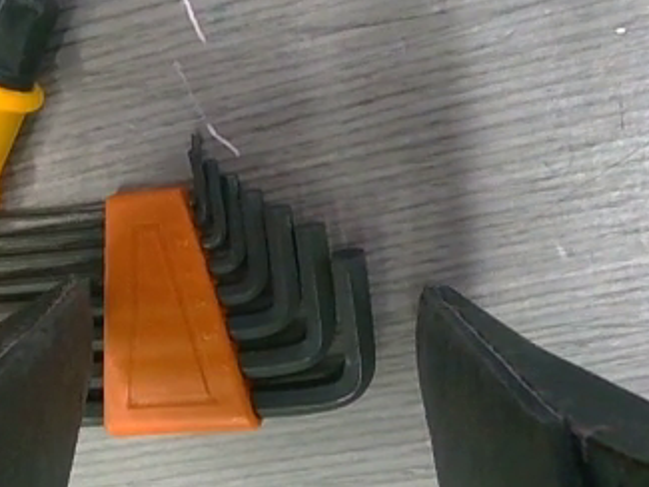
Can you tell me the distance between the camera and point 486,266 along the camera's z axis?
0.492ft

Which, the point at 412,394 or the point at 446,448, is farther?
the point at 412,394

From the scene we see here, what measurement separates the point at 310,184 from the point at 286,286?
20mm

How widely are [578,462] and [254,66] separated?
0.09 meters

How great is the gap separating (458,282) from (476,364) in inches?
1.72

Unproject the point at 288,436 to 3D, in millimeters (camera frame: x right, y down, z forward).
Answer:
(-8, 40, 165)

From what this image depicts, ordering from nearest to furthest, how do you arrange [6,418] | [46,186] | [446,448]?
[6,418] < [446,448] < [46,186]

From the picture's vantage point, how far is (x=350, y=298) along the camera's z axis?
0.480 ft

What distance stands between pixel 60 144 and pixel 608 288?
10.7 cm

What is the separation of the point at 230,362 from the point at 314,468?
0.109 feet

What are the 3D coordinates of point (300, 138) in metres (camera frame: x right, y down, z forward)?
(-0.005, -0.019, 0.144)

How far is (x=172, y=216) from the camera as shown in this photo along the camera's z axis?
0.14 meters

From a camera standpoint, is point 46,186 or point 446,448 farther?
point 46,186

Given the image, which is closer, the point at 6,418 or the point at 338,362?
the point at 6,418

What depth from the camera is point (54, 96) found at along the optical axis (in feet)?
0.47

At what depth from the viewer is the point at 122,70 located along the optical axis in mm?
142

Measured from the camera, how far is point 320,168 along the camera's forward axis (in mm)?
146

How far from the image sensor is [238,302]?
0.15 metres

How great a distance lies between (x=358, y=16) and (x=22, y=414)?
0.279 ft

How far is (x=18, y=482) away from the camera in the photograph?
105mm

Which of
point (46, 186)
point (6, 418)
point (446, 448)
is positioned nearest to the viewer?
point (6, 418)

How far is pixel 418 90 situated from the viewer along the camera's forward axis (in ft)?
0.46

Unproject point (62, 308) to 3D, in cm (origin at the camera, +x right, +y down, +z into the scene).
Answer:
(-4.4, 1.1, 12.9)
